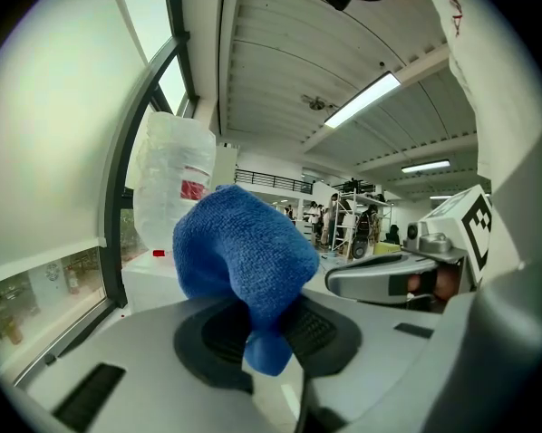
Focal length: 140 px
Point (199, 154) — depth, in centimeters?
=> 38.0 centimeters
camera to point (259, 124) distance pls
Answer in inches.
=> 98.8 inches
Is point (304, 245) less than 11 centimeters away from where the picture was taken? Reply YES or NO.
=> YES
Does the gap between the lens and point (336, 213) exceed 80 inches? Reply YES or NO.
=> YES
